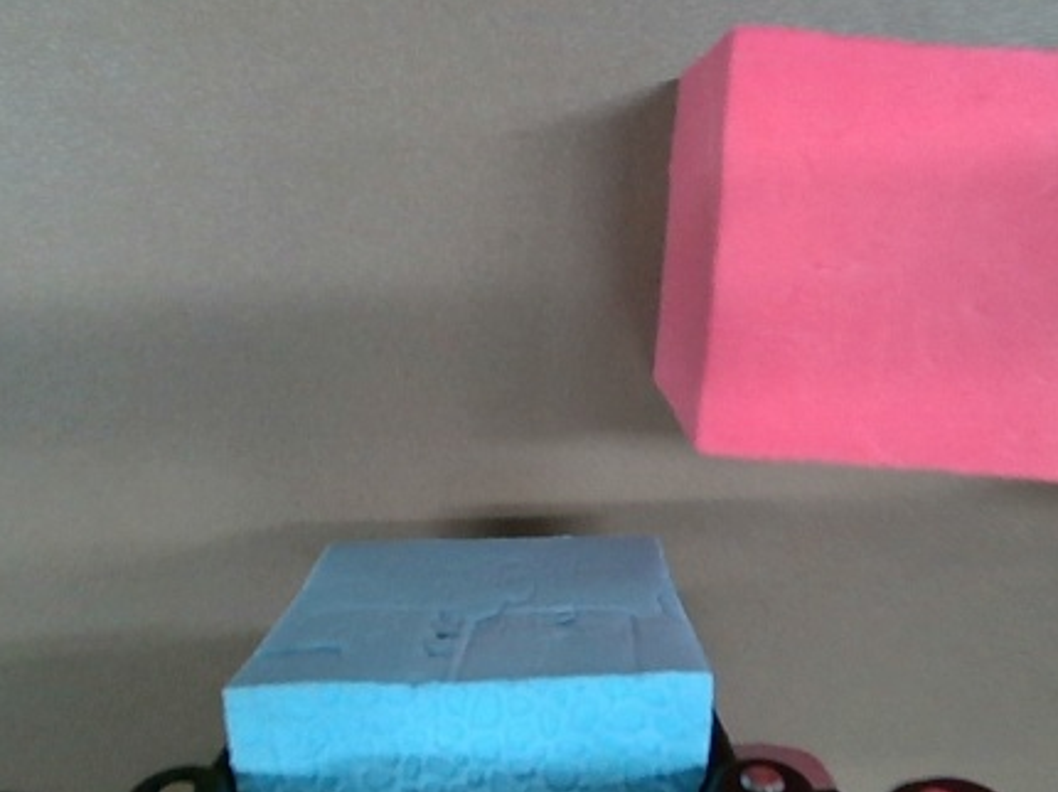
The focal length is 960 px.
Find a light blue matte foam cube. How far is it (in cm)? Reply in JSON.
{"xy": [466, 721], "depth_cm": 11.0}
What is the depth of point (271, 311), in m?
0.189
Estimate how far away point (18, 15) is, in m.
0.181
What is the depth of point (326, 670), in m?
0.114
